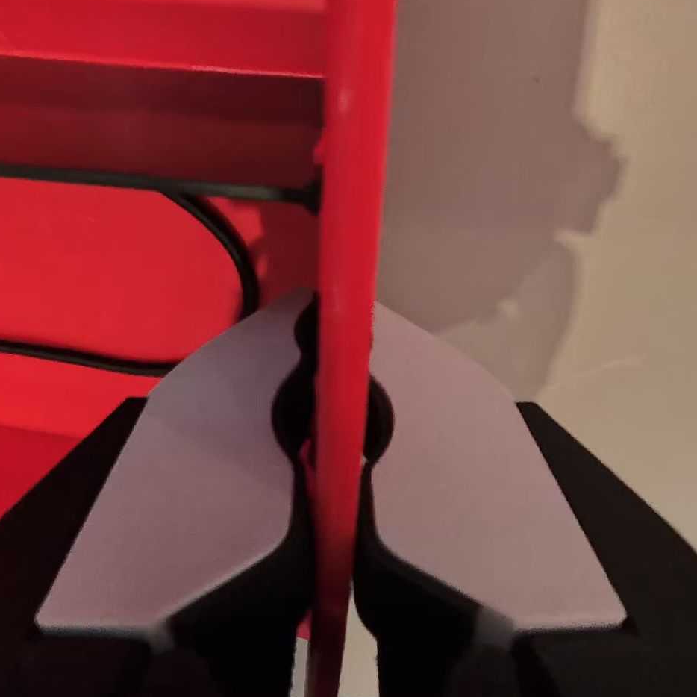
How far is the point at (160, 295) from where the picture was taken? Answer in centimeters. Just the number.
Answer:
17.7
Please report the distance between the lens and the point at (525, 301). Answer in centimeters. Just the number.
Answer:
16.6
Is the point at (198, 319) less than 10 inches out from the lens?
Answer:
yes
